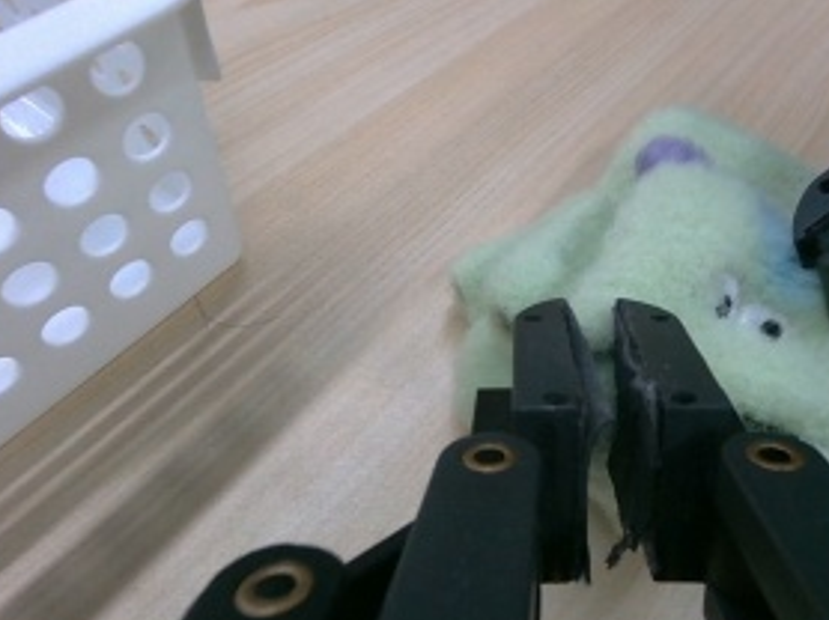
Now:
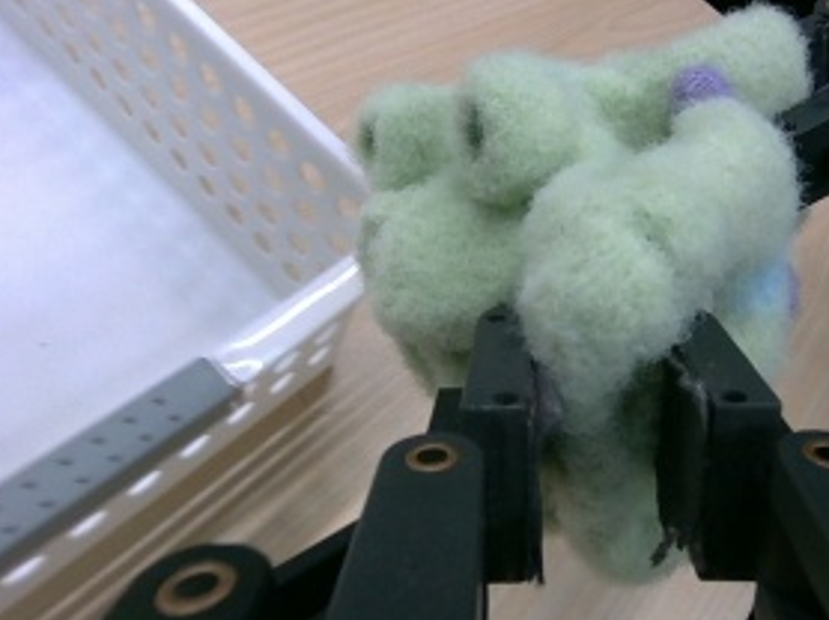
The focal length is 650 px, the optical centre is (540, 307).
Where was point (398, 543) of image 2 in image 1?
on the gripper
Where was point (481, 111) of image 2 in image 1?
moved
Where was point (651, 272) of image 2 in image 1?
moved
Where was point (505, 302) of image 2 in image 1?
moved
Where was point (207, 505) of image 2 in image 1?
[64, 464]
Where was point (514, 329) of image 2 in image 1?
moved
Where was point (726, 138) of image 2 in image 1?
moved
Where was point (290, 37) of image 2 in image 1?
out of view
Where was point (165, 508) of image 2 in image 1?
[4, 474]
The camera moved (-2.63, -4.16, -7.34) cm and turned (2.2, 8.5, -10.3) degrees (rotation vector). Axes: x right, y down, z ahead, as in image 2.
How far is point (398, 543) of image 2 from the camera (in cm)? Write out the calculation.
Match in image 1: it moves with the camera, so can't triangulate
Depth by eye ≈ 5.6 cm
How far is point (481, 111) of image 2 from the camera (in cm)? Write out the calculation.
Match in image 1: it moved, so can't triangulate
Depth by eye ≈ 9.1 cm
